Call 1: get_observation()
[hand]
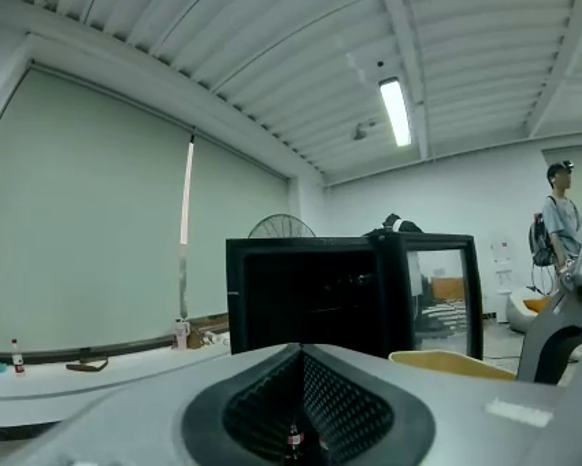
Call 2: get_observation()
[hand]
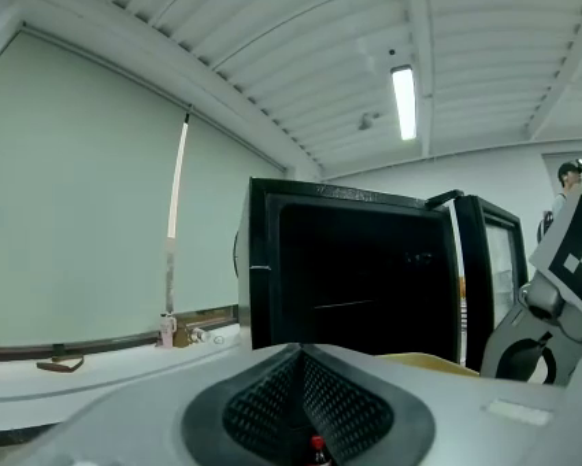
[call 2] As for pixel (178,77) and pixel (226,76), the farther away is pixel (226,76).
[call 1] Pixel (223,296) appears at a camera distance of 2.0 metres.
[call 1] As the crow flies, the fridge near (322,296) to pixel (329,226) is 3.5 metres.
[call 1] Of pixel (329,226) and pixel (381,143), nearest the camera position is pixel (381,143).
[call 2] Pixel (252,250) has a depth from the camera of 0.2 metres.
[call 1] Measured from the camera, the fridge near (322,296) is 0.5 metres away.
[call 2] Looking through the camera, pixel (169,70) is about 1.4 metres away.
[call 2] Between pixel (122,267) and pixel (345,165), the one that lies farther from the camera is pixel (345,165).
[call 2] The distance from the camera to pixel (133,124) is 1.3 metres.
